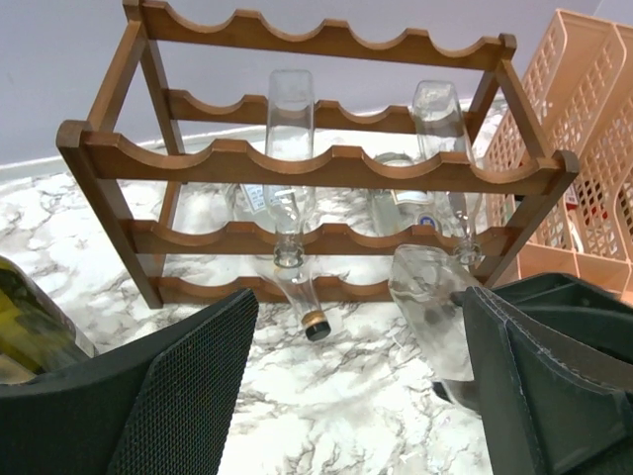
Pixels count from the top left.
If the two vertical halves of the frame changed places, would the part of the rack near (103, 157) be found to the right of the centre line?
(A) yes
(B) no
(A) yes
To measure how far the wine bottle near (22, 340) is from the gripper, holding the tape's zero end at the wine bottle near (22, 340), which way would the tape run as seen from the camera, right or left?
(A) right
(B) left
(A) right
